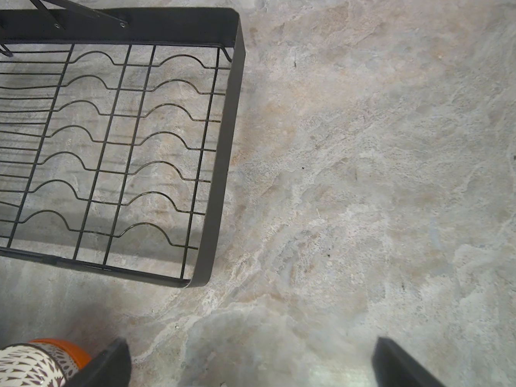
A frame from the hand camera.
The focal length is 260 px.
**In a 1x2 grid whose cells are indexed by increasing x, which cell contains the marble, column 0 or column 1?**
column 1

**After exchanging the two side halves of this picture, would the left half contain the marble?**
yes

**Suppose the image is cut down the middle and the two halves trade places. Would the part of the bowl at (20, 375) then sit in the right-hand half?**
yes

